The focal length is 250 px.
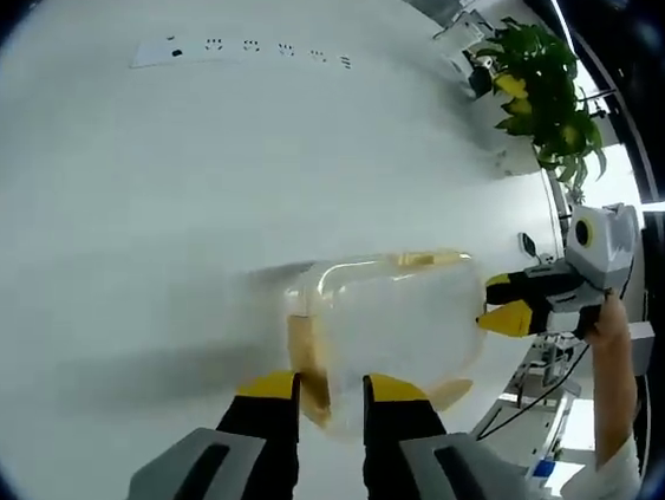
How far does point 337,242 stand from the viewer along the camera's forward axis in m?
0.22

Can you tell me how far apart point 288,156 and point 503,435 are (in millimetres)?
2840

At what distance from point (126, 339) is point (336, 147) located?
24.6 centimetres

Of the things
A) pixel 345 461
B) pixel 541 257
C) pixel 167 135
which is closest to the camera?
pixel 167 135

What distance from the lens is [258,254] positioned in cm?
18.1

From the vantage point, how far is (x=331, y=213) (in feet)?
0.72

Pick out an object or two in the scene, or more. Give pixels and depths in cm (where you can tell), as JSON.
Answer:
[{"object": "plant", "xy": [545, 96]}, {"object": "plain white table", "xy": [196, 202], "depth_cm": 16.2}, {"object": "container", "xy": [391, 326]}]

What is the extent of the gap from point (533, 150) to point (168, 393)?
25.67 inches

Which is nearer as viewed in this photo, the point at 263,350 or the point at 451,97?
the point at 263,350

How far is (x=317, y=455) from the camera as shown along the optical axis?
172 mm

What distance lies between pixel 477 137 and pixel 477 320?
0.46m

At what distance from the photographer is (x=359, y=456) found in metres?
0.19

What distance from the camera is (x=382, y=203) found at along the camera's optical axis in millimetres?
253

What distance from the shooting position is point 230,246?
6.75 inches

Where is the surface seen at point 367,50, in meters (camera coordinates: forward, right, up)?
(0.305, 0.056, 0.323)

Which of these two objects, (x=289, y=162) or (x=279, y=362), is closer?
(x=279, y=362)

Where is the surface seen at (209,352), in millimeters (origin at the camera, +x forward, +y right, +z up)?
(150, -87, -72)

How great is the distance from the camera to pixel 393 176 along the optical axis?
270 mm
